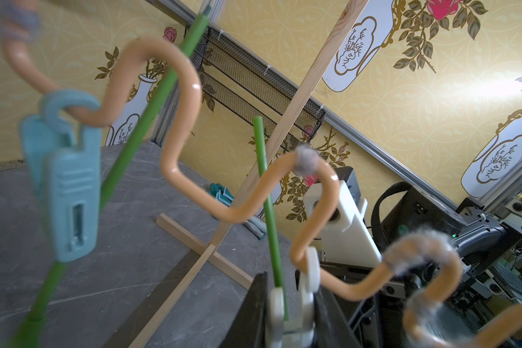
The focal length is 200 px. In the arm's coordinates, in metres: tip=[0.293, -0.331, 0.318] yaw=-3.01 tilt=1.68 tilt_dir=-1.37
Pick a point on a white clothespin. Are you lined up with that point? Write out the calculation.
White clothespin: at (278, 310)
Spot straight below the gripper: (285, 284)
Gap right in the picture ≈ -0.008 m
Gap up in the picture ≈ -0.019 m
Picture right, in the arm's axes = (cos(yaw), sin(yaw)) = (cos(-3.01), sin(-3.01)) = (-0.991, -0.131)
Picture up, in the arm's axes = (-sin(yaw), cos(yaw)) = (0.131, -0.991)
Move = gap right · picture right + gap up · picture up = -0.008 · (-0.991, -0.131) + (-0.019) · (0.131, -0.991) = (0.005, 0.020) m
Goal = tip + move = (0.293, -0.331) + (0.005, 0.020) = (0.298, -0.311) m
Distance to move = √(0.005² + 0.020²) = 0.021 m
Lined up (within 0.02 m)? 0.021 ≥ 0.02, so no
